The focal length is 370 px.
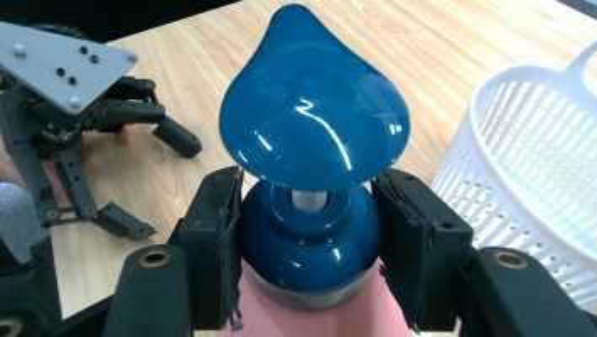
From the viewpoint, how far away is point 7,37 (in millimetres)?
179

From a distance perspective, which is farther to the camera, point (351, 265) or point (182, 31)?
point (182, 31)

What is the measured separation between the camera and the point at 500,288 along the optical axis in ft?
0.198

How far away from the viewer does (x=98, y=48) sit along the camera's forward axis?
21.3 cm

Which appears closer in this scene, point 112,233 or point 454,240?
point 454,240

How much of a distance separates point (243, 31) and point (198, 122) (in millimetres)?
158

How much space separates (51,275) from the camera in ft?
0.999

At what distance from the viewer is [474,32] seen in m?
0.429

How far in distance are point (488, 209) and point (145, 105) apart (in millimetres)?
250

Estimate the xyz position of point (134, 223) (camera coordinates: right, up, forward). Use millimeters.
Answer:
(-115, -38, 248)

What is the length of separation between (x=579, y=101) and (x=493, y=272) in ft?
0.735

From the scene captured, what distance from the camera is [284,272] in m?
0.079

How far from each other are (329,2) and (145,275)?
0.482m

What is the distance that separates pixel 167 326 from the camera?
0.165ft

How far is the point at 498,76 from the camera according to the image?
0.789ft

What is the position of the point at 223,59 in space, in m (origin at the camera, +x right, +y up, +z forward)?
(-0.085, 0.122, 0.408)

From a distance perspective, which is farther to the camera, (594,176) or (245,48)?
(245,48)

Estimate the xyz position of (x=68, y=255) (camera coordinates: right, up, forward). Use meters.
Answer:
(-0.174, -0.066, 0.264)

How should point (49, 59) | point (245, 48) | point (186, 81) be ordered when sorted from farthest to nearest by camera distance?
point (245, 48), point (186, 81), point (49, 59)

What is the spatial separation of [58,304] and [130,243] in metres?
0.090

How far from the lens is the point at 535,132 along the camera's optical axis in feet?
0.865

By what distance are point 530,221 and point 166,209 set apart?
242 mm

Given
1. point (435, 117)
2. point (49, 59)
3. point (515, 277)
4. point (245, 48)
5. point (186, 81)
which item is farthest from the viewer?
point (245, 48)
